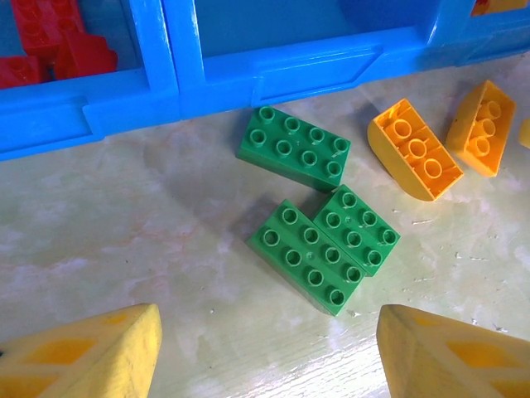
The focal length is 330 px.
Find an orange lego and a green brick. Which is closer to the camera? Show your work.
Orange lego: pixel (403, 143), depth ≈ 21.4 cm
Green brick: pixel (282, 144), depth ≈ 19.0 cm
Comparison: 19.0 < 21.4
Closer to the camera: green brick
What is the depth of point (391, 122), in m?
0.217
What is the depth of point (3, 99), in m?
0.130
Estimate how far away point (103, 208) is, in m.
0.181
